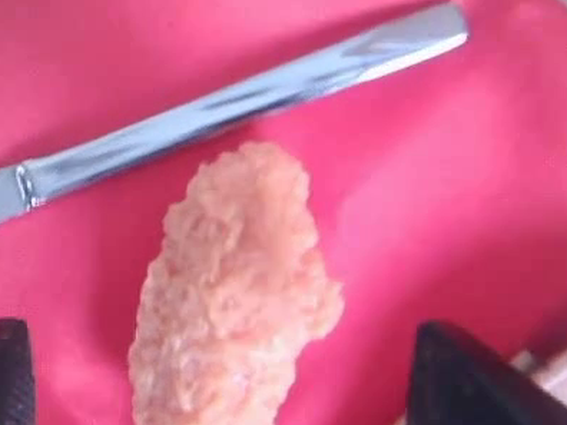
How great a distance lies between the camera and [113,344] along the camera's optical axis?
17.0cm

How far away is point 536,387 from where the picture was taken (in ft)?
0.323

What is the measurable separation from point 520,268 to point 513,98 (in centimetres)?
3.8

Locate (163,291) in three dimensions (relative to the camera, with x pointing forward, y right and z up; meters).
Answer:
(0.151, -0.026, -0.017)

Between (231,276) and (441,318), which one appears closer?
(231,276)

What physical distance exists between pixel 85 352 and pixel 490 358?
0.334ft

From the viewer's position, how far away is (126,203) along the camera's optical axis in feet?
0.562

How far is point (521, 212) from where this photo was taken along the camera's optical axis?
165mm

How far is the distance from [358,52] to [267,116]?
26 mm

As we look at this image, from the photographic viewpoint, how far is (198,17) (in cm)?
16.7

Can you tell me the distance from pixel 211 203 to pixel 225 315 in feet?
0.077

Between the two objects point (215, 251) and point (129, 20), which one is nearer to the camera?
point (215, 251)

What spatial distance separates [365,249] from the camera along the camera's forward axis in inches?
6.58

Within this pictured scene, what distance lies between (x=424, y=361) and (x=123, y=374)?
8.2cm

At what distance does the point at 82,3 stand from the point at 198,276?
0.074 metres

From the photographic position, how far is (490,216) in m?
0.166

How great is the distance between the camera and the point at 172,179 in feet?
0.560

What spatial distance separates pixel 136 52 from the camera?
16.8 centimetres

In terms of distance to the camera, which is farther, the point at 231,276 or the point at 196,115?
the point at 196,115

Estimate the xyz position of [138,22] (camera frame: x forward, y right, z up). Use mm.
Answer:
(167, -35, 46)

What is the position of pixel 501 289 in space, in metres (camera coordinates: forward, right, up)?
(0.165, 0.048, -0.017)
